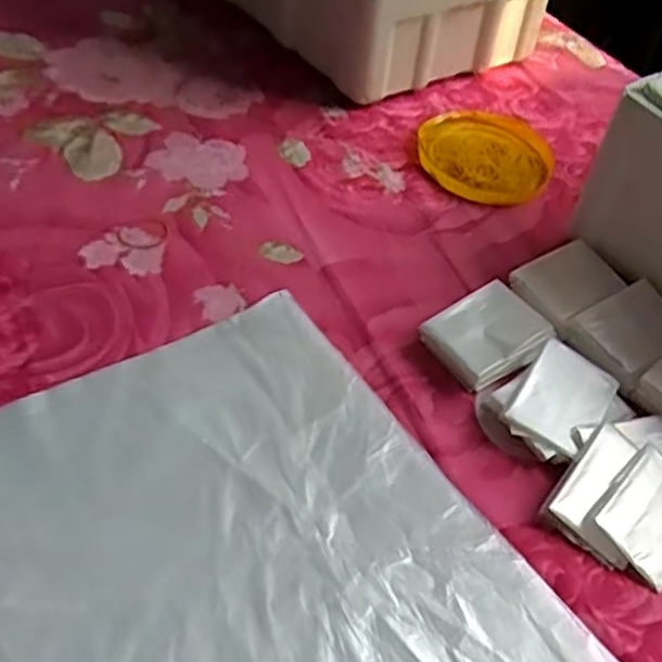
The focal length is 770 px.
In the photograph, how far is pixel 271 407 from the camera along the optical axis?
542 mm

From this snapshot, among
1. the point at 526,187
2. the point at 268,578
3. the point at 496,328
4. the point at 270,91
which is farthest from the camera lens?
the point at 270,91

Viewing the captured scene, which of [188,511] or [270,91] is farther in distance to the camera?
[270,91]

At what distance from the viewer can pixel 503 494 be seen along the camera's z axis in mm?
507

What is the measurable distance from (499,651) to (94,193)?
49.6 centimetres

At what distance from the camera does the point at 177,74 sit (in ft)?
2.708

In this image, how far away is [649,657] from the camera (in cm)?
43.1

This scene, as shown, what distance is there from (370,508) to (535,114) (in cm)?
51.8

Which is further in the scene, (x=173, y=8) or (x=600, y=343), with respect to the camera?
(x=173, y=8)

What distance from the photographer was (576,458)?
508 mm

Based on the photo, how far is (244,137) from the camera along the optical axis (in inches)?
30.55

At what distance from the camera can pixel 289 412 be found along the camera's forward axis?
0.540 metres

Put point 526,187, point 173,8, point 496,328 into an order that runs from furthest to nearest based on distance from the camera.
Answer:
point 173,8, point 526,187, point 496,328

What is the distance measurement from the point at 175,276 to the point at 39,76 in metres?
0.311

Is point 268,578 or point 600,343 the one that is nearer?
point 268,578

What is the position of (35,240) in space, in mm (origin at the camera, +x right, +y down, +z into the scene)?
(-228, -69, 643)

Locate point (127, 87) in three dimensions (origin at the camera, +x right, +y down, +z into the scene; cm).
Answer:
(-19.4, -23.5, 79.9)

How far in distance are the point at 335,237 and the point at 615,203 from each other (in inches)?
9.29

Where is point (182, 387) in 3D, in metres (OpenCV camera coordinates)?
(-0.100, 0.040, 0.546)

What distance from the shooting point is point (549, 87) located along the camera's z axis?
865 millimetres

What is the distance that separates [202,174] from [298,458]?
32.4cm

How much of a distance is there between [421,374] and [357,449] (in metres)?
0.093

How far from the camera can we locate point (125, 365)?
55.6cm
